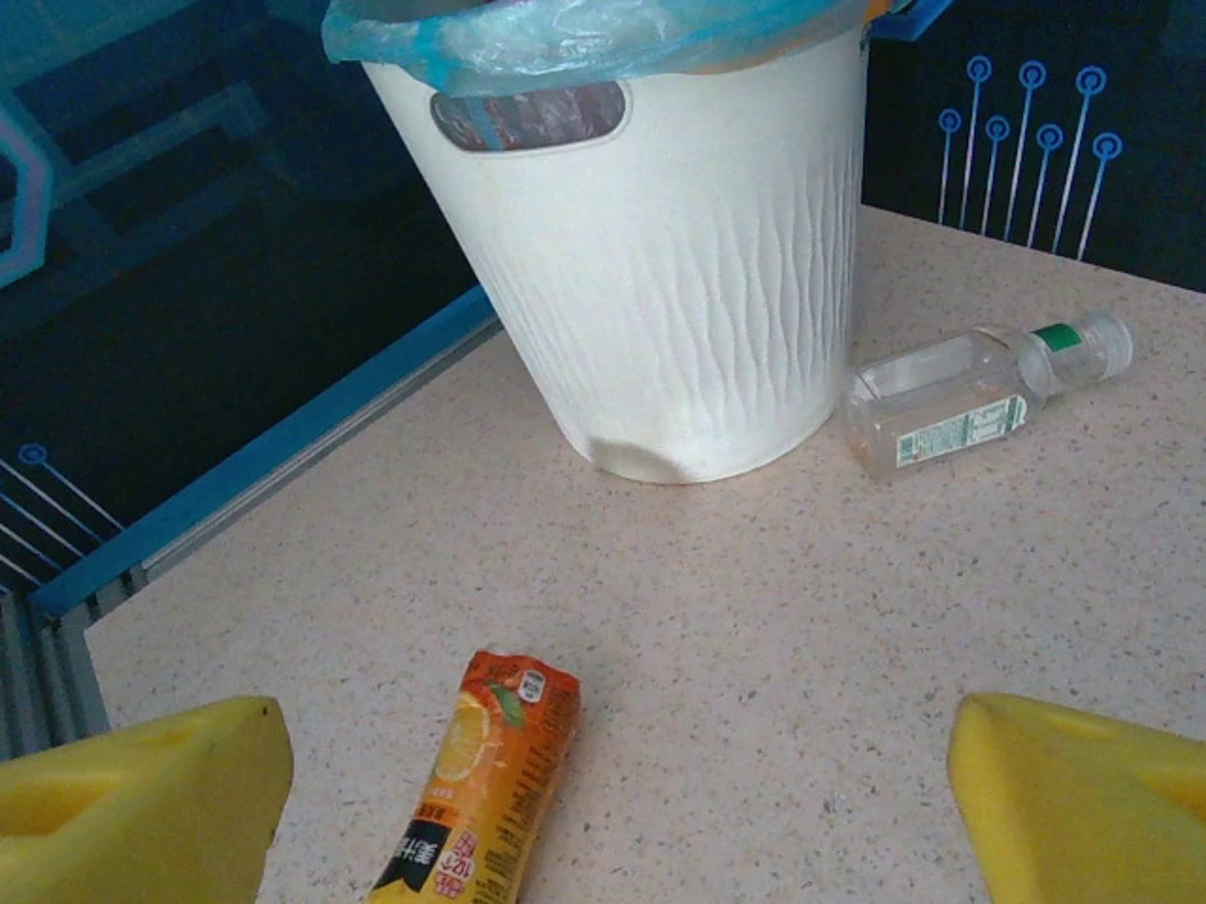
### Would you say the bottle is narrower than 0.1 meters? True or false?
true

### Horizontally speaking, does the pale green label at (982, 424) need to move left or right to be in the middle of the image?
left

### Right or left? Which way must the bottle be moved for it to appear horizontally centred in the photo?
left

